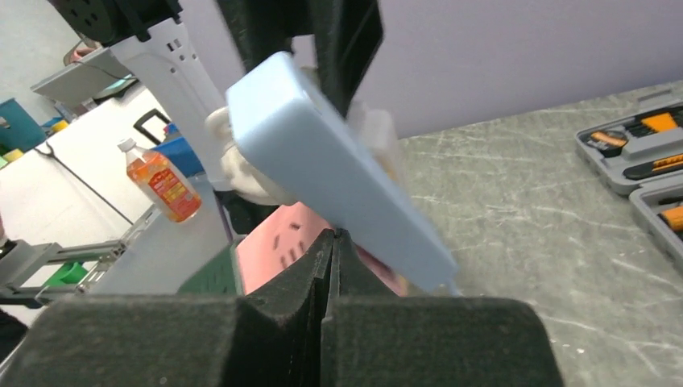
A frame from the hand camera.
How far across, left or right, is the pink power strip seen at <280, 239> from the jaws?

From here, 3.0 cm to the left.

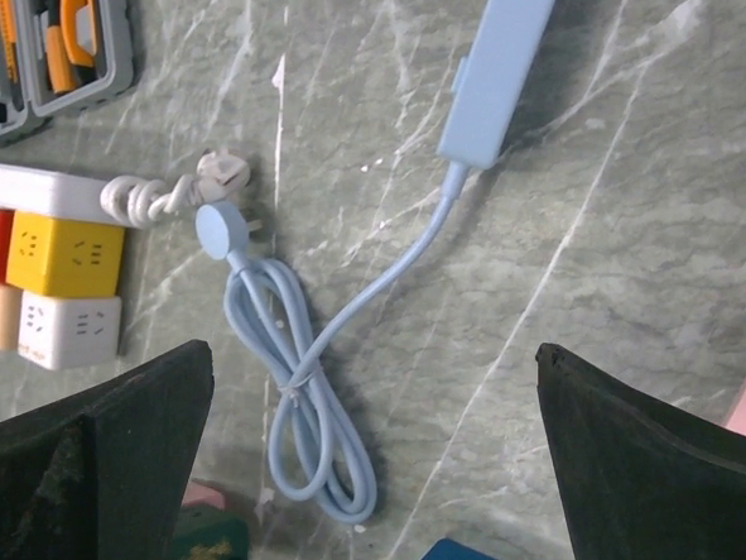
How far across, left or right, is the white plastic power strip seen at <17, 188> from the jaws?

From here, 26.1 cm to the left.

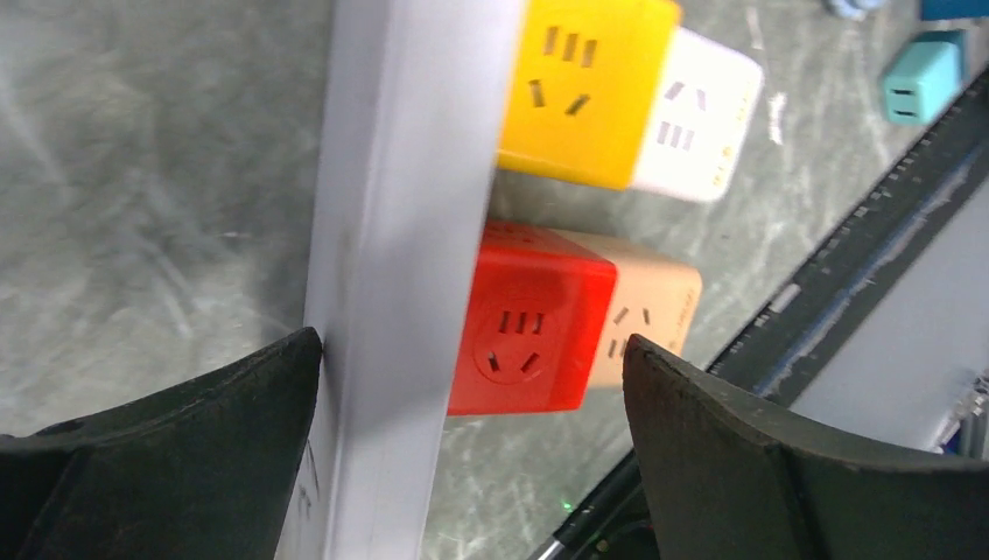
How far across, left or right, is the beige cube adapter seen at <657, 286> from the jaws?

From here, 7.1 cm to the right.

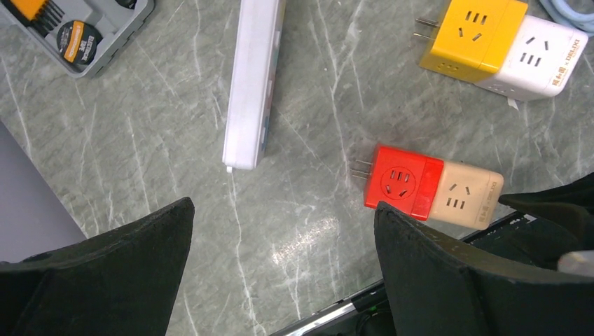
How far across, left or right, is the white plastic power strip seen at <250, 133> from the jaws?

From here, 3.4 cm to the left.

